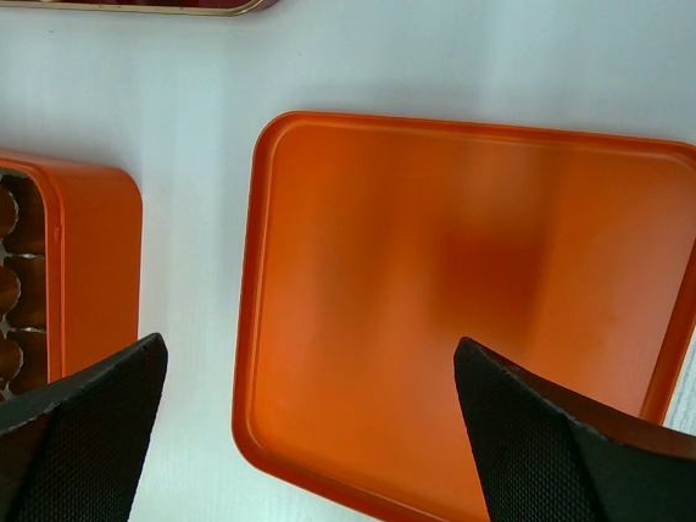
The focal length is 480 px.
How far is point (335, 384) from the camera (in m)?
0.241
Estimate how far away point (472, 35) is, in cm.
18.7
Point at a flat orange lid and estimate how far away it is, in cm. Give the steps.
Location: (475, 317)
Edges: (239, 322), (681, 360)
Span in pixels = sqrt((681 - 239)^2 + (360 - 322)^2) = 444 px
True span: about 19.5 cm
Distance from the camera = focal length * true span / span in pixels = 480 * 19.5 / 444 = 21.1 cm
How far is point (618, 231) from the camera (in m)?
0.178
